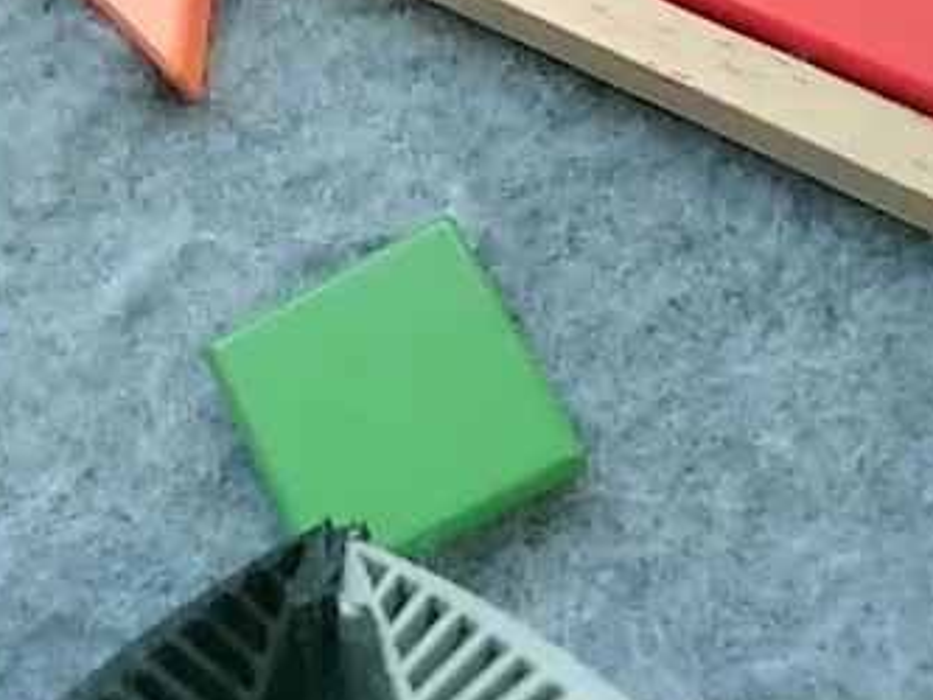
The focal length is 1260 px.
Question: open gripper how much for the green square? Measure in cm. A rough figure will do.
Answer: 4 cm

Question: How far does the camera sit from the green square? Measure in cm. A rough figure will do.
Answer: 15 cm

